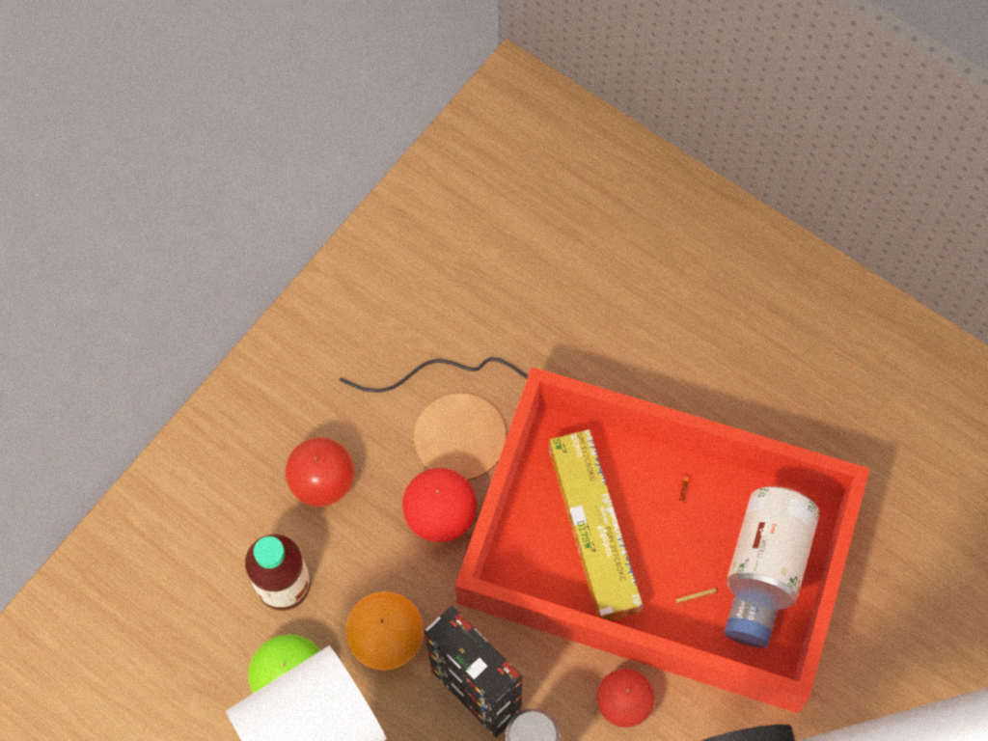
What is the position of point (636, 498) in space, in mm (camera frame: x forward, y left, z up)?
(1929, -158, -141)

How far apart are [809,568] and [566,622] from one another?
286 millimetres

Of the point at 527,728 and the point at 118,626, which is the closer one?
the point at 527,728

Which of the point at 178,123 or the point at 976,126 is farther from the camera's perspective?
the point at 178,123

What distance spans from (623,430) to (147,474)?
21.10 inches

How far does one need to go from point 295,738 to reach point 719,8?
86.2 cm

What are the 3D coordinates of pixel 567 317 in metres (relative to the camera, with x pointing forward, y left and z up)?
(2.016, -0.085, 0.061)

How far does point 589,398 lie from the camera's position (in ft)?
6.25

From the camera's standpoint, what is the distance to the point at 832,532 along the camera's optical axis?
191.2cm

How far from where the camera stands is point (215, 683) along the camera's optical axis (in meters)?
1.86

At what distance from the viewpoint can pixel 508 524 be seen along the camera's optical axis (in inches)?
75.55

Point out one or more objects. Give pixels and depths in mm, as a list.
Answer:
- bottle (278, 572): 1795 mm
- box (474, 671): 1677 mm

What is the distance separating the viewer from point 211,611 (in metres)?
1.89

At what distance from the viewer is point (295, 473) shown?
1.88 m

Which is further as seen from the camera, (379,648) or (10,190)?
(10,190)

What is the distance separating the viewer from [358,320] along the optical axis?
201.7 cm

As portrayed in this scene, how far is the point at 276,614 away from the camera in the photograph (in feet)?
6.19

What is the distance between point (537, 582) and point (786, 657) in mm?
278
